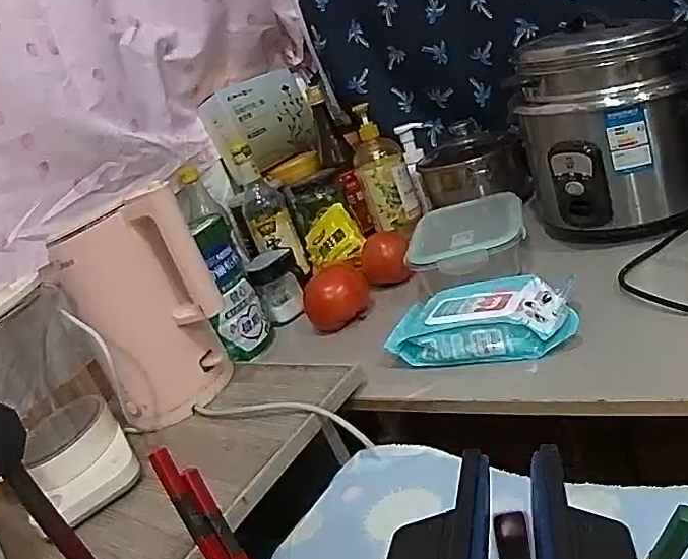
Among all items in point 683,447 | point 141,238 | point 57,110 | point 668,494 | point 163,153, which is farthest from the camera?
point 163,153

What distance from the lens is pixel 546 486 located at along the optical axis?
100 millimetres

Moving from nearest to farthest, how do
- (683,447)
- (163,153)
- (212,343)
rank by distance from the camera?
(683,447) < (212,343) < (163,153)

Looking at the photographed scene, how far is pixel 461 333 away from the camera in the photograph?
24.21 inches

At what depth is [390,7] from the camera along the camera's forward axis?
1.083 meters

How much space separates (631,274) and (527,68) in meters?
0.290

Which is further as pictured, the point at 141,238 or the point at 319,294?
the point at 319,294

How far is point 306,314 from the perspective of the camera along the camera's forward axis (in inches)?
32.70

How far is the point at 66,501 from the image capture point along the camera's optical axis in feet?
1.864

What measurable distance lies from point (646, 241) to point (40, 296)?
707mm

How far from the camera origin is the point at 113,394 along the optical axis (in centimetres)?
71.4

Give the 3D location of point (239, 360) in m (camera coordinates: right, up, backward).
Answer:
(-0.143, -0.105, -0.838)

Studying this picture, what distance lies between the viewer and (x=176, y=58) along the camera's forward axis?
1.005 meters

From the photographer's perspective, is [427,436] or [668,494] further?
[427,436]

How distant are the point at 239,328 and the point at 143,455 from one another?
9.05 inches

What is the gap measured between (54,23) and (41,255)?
0.323 meters

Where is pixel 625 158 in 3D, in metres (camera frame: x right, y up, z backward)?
(0.324, 0.148, -0.678)

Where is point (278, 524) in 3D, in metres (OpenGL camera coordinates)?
(-0.071, -0.232, -0.575)

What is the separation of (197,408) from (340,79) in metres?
0.769

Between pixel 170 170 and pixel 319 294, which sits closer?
pixel 319 294

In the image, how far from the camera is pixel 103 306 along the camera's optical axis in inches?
25.55

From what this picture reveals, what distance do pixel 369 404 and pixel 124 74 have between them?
0.642 meters

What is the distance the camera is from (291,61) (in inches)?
47.68
